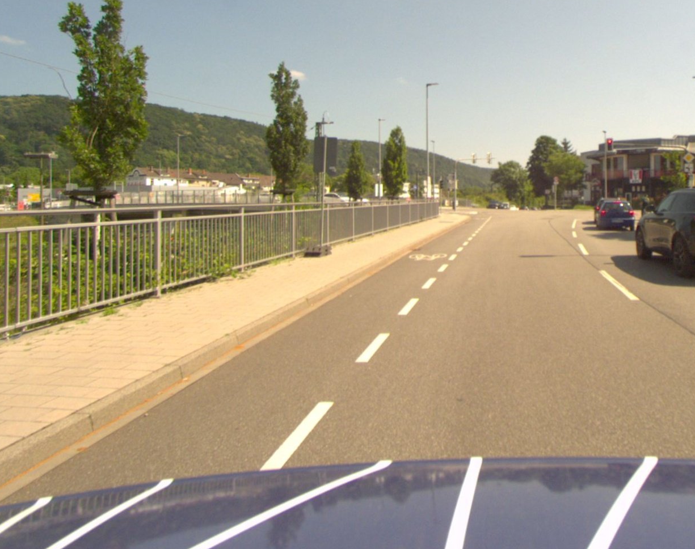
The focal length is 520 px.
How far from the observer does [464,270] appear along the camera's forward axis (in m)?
11.6

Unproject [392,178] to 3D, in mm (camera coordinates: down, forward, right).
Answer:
(-5302, 28877, 2657)

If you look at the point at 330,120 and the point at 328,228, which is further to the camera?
the point at 330,120

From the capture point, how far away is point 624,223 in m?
20.0

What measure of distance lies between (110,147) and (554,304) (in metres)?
7.50

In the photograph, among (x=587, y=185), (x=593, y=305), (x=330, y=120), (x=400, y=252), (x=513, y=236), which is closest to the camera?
(x=593, y=305)

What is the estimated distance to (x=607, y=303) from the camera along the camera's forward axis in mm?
7391

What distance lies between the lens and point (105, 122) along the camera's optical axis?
9.31m

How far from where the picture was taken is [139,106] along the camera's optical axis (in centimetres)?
952

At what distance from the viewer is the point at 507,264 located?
12.3 meters

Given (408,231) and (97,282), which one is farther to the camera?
(408,231)

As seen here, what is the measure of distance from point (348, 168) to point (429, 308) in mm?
15721

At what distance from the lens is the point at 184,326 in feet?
23.6

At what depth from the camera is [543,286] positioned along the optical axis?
29.8 ft

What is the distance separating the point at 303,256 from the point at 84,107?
6988mm

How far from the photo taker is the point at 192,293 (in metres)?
9.60

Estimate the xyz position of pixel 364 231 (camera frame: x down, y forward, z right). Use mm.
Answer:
(-1538, 18843, 735)

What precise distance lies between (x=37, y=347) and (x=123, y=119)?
415cm

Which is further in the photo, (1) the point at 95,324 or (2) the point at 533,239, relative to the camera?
(2) the point at 533,239

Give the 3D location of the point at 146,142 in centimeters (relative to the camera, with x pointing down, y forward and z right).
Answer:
(-231, 972, -328)

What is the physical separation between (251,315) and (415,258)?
7205 millimetres

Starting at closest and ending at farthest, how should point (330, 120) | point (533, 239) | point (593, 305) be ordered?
point (593, 305) < point (533, 239) < point (330, 120)

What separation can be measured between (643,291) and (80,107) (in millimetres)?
9852
